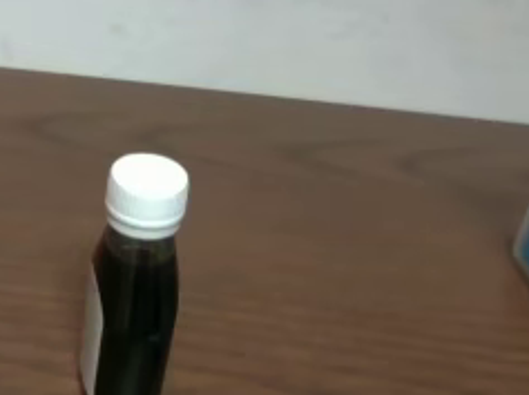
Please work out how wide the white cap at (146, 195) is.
28 mm
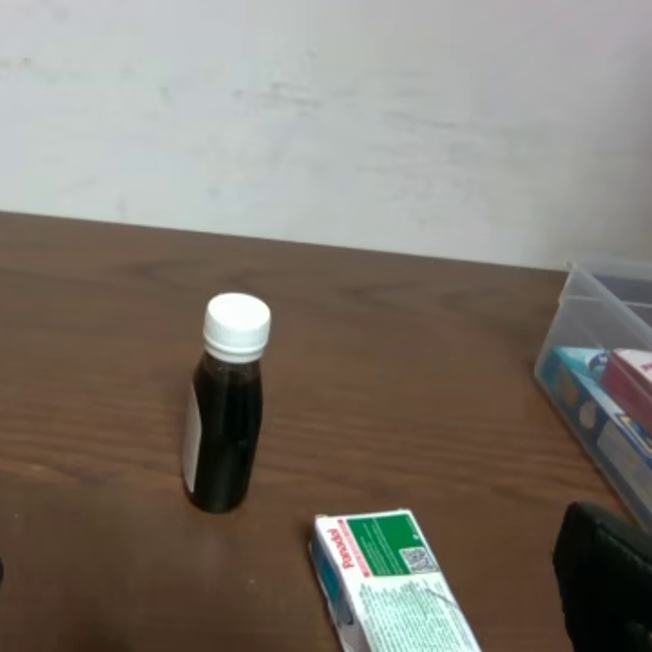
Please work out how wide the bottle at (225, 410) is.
34 mm
